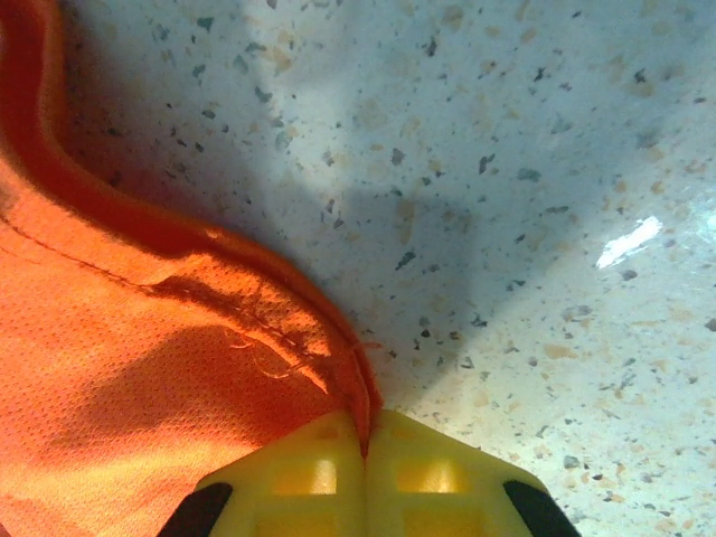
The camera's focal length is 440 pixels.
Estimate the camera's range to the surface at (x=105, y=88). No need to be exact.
~3 inches
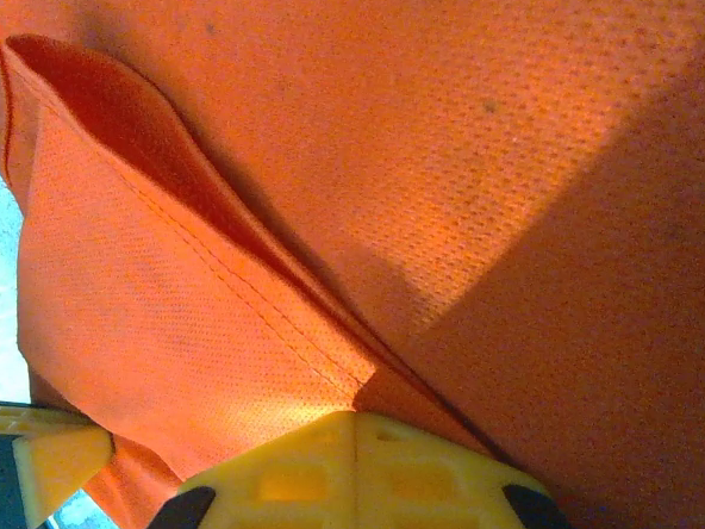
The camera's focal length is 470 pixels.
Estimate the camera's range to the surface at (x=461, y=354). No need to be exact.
~3 inches
